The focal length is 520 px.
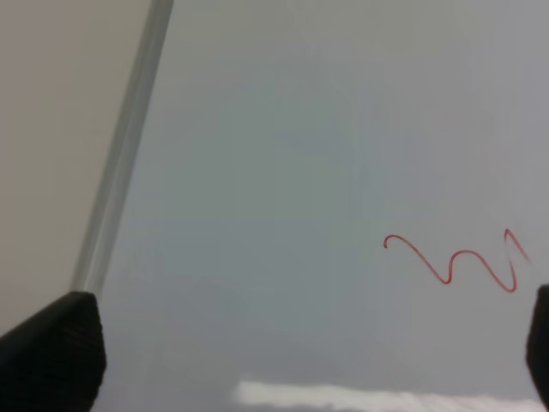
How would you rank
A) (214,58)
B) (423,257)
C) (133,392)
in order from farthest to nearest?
(214,58) > (423,257) > (133,392)

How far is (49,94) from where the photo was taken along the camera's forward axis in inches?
18.26

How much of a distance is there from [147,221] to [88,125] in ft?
0.38

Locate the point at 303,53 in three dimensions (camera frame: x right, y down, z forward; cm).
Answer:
(2.3, -14.9, 50.0)

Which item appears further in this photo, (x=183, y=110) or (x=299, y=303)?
(x=183, y=110)

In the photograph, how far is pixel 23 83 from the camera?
0.47m

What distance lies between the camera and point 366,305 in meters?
0.36

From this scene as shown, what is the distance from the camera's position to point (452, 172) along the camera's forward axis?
437 mm

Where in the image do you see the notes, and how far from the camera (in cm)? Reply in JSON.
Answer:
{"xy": [450, 273], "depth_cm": 38.1}

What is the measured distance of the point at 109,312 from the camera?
0.34m

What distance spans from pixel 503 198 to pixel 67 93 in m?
0.38

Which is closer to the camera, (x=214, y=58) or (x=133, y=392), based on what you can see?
(x=133, y=392)

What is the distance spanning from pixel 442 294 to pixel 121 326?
0.22 metres

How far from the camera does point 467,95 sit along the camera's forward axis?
48.5 cm

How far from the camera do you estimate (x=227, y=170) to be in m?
0.42

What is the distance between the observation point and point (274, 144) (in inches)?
17.29

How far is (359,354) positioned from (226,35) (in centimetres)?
32.9

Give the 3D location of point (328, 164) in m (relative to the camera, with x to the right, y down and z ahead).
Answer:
(0.041, -0.037, 0.432)
